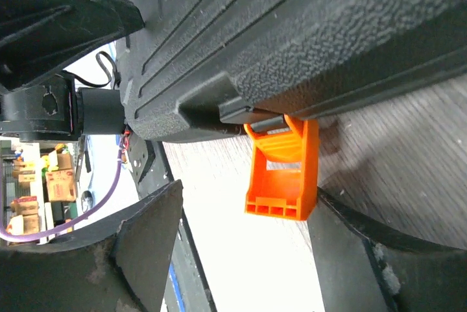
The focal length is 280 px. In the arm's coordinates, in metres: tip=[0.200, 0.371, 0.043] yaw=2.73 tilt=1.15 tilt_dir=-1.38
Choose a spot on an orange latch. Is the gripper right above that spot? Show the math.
Orange latch: pixel (282, 192)
Where the gripper would land: (285, 184)
Offset right in the image ≈ 0.026 m
Offset up in the image ≈ 0.001 m
Image right, in the arm's axes = (cos(yaw), sin(yaw)) = (cos(2.73), sin(2.73)) = (-0.916, 0.400)
Image up, in the arm's axes = (-sin(yaw), cos(yaw)) = (-0.400, -0.916)
Move = offset right × image right + offset up × image up = 0.026 × (-0.916, 0.400) + 0.001 × (-0.400, -0.916) = (-0.024, 0.009) m
New position = tip + move = (0.200, 0.371) + (-0.024, 0.009) = (0.176, 0.380) m
Length of the move = √((-0.024)² + 0.009²) = 0.026 m
Lined up (within 0.02 m)? 0.026 ≥ 0.02, so no
